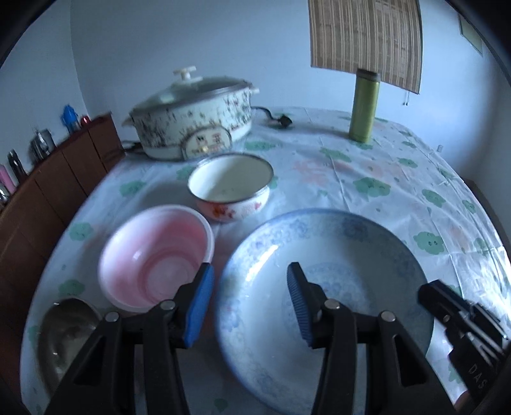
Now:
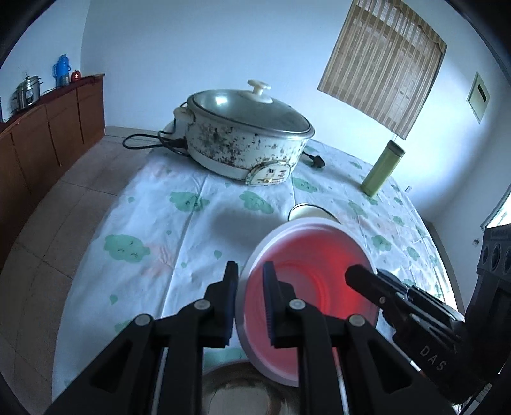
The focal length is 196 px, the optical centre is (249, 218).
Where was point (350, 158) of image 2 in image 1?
[342, 113]
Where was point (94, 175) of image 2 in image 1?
hidden
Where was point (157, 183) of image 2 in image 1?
[115, 180]
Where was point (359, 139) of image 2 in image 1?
hidden
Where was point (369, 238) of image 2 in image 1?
[349, 182]
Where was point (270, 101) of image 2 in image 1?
[200, 79]
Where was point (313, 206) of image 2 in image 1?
[235, 155]
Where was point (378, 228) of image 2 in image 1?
[370, 171]
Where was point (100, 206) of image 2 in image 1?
hidden
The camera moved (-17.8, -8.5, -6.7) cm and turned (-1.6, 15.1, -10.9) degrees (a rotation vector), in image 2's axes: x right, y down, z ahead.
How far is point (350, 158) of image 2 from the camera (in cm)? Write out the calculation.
Same point in image 1: (342, 113)
Lens distortion: too large to triangulate
Depth ≈ 69.5 cm
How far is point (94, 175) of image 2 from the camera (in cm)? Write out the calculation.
Same point in image 1: hidden, so can't triangulate
Depth ≈ 129.7 cm
